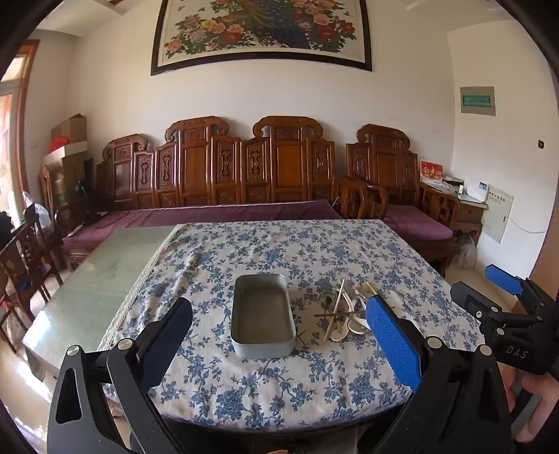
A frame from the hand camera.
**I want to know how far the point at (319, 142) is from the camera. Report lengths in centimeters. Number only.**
149.6

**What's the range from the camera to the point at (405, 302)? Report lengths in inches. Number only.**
19.4

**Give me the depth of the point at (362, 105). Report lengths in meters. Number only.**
1.416

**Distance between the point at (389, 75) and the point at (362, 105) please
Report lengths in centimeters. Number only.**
45.1

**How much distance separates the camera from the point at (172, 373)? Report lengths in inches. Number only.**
12.5

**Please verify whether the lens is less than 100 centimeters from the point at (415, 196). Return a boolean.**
false

